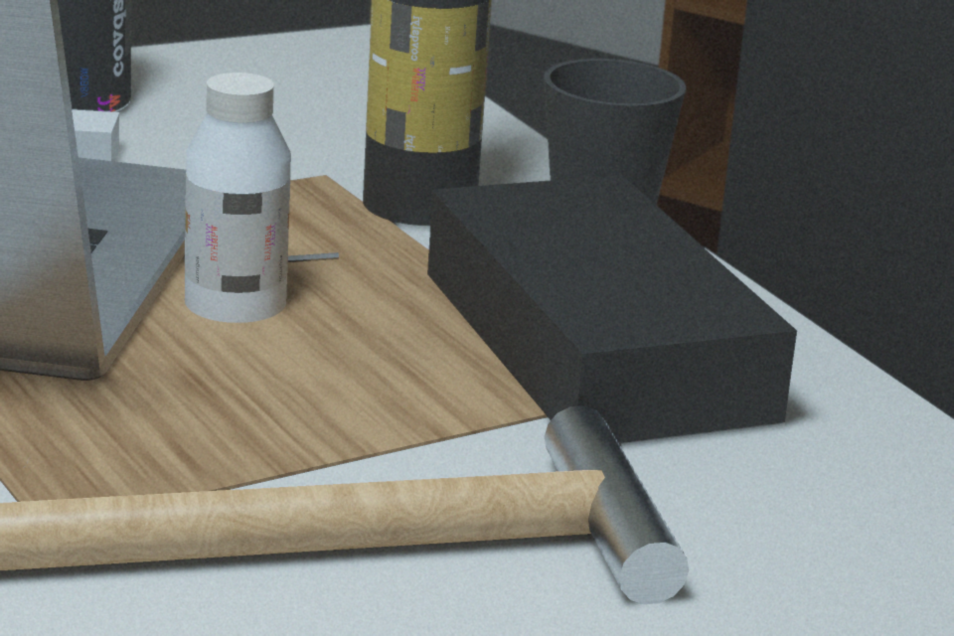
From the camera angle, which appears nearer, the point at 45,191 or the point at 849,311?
the point at 45,191

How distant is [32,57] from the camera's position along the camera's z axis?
854 mm

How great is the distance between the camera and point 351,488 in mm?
854

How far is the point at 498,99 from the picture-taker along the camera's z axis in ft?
13.123

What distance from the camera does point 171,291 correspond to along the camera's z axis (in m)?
1.062

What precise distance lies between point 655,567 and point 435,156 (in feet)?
1.186

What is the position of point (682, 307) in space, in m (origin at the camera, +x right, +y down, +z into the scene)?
(0.088, -0.004, 0.972)

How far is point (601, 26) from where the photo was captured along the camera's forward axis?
14.018 ft

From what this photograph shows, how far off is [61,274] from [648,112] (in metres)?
0.325

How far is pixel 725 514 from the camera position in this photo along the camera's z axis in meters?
0.907

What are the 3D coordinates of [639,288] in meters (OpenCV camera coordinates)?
(0.071, -0.013, 0.987)

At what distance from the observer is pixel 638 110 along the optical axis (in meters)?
1.110

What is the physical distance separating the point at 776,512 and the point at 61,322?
0.308 metres

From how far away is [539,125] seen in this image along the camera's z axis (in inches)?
153.23

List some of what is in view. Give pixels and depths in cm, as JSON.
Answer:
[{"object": "box", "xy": [609, 307], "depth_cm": 96.7}, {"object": "cup", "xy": [611, 126], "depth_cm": 111.3}]

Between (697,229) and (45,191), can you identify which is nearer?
(45,191)

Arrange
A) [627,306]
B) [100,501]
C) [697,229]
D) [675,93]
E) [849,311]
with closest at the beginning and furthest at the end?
[100,501] < [627,306] < [675,93] < [849,311] < [697,229]

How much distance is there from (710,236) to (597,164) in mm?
1550
